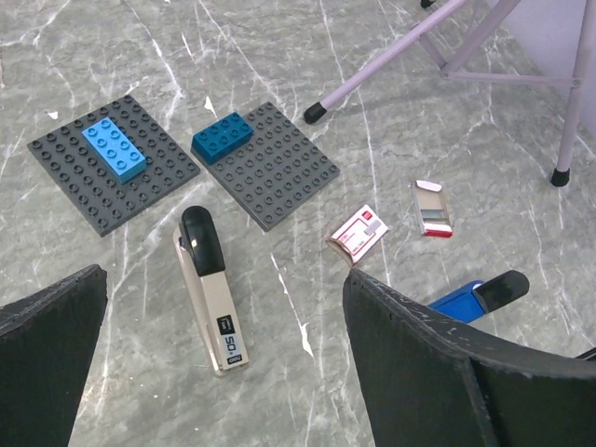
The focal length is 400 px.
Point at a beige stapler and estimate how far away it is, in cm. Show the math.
Location: (196, 244)
Edge pixels: (186, 209), (233, 368)
Apparent size = sqrt((233 - 186)**2 + (368 - 209)**2) = 166 px
Physical size ~ 14.2 cm
Distance from the camera = focal length * physical size / apparent size = 400 * 14.2 / 166 = 34.2 cm
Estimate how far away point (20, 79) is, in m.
0.454
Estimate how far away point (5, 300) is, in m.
0.352
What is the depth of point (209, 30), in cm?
55.3
